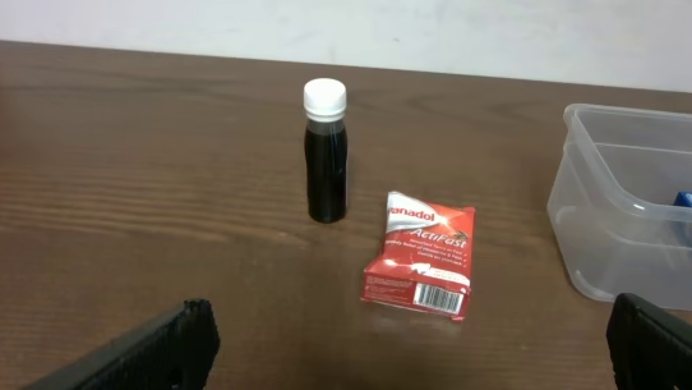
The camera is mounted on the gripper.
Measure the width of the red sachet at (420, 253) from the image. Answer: 2.4 inches
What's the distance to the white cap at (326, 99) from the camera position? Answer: 11.1 inches
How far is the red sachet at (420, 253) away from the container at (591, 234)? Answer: 4.7 inches
